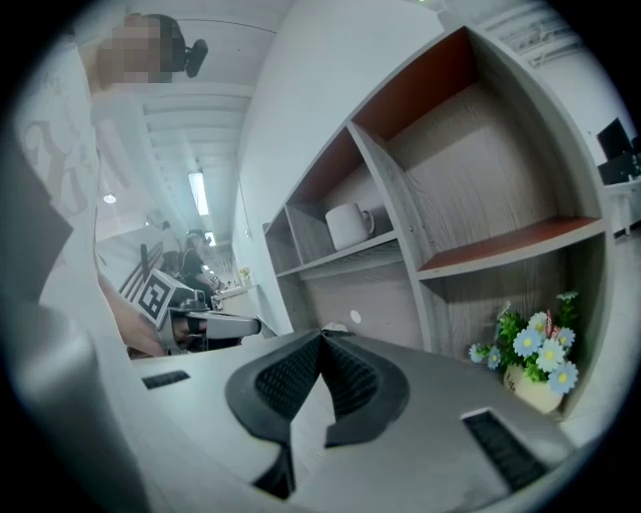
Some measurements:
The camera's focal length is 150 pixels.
Can you tell me whether pixel column 304, row 223 or the cup at column 347, row 225 is closer to the camera? -> That would be the cup at column 347, row 225.
Tell me how far into the scene pixel column 353, row 319 sits, measured from the camera. -> Depth: 20.7 inches.
depth of pixel column 234, row 194 -> Maybe 82.2 inches.
The cup at column 347, row 225 to pixel column 234, row 194, how far? -> approx 94.8 inches
how far away is pixel column 231, row 195 from pixel column 304, row 223 -> About 97.2 inches, straight-line.
camera to pixel column 231, row 195 distance pls -> 89.8 inches, roughly.
Estimate depth: pixel column 229, row 248. -> I'd say 122.7 inches.
